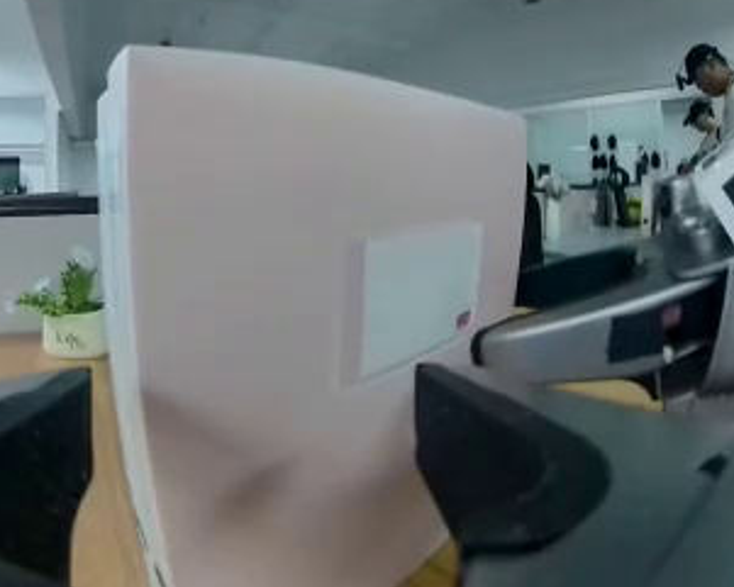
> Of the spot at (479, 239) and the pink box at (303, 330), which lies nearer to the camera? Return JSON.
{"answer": "pink box at (303, 330)"}
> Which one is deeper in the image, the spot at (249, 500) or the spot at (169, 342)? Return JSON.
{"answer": "spot at (249, 500)"}
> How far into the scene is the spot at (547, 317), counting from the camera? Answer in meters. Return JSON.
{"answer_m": 0.167}
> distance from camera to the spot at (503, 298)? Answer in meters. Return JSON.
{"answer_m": 0.239}
